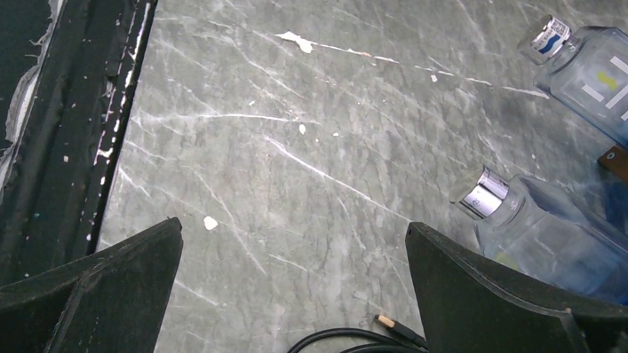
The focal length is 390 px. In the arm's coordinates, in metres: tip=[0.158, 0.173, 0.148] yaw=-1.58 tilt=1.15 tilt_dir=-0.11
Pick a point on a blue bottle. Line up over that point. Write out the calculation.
Blue bottle: pixel (601, 74)
Going straight down, the gripper lands at: (255, 258)
Offset right in the picture ~ 0.246 m
Offset up in the picture ~ 0.135 m
Picture right, in the arm's axes = (cos(yaw), sin(yaw)) = (cos(-1.58), sin(-1.58)) = (-0.009, -1.000)
Picture up, in the arm's axes = (-sin(yaw), cos(yaw)) = (1.000, -0.009)
Move = offset right * picture right + offset up * picture up = 0.246 * (-0.009, -1.000) + 0.135 * (1.000, -0.009) = (0.133, -0.247) m
Goal = tip + move = (0.158, 0.173) + (0.133, -0.247) = (0.291, -0.074) m
Distance to move = sqrt(0.133**2 + (-0.247)**2) = 0.281 m
Lined up already (within 0.02 m)? 0.281 >= 0.02, so no
